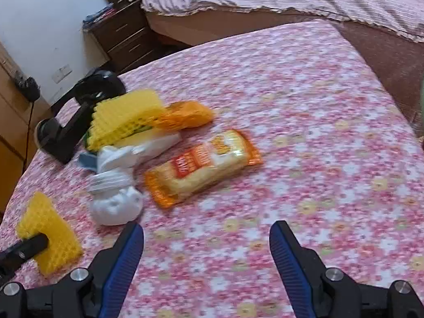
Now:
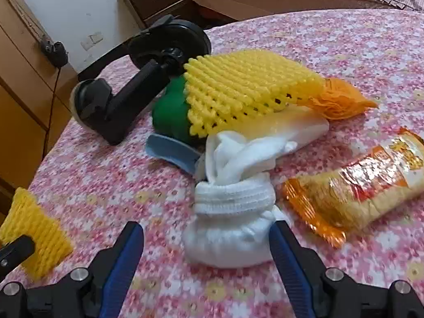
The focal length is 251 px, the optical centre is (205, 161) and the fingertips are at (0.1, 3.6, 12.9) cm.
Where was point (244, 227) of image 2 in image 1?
[110, 198]
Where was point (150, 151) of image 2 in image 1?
[80, 164]
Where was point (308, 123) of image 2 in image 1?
[161, 135]
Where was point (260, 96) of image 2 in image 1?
[122, 123]
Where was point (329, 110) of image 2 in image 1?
[166, 125]
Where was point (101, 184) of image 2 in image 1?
[55, 190]
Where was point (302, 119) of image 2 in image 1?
[158, 133]
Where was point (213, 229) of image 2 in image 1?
[97, 200]
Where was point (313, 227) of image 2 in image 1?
[157, 197]
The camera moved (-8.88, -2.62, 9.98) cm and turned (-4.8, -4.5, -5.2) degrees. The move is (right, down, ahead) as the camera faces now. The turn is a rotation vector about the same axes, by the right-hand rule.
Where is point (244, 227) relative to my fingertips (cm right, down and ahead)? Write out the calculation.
In image 1: (110, 198)
Lens distortion: too large to triangulate
Estimated depth ≈ 12.1 cm
Right of the camera ≈ 2.0 cm
Down from the camera ≈ 3.3 cm
Offset = (right, down, depth) - fingertips = (2.0, 3.3, 12.1) - (0.1, 3.6, 12.9) = (1.9, -0.3, -0.8) cm
If I closed now, would that point be between the fingertips? yes
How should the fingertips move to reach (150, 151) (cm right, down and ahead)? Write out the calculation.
In image 1: (80, 164)
Lens distortion: too large to triangulate
Estimated depth ≈ 20.4 cm
Right of the camera = (x - centre x) × depth / focal length = (150 - 205) × 20.4 / 251 = -4.5 cm
Down from the camera = (y - centre y) × depth / focal length = (151 - 161) × 20.4 / 251 = -0.8 cm
Offset = (right, down, depth) - fingertips = (-4.5, -0.8, 20.4) - (0.1, 3.6, 12.9) = (-4.6, -4.4, 7.5) cm
If I closed now, would that point be between the fingertips? no
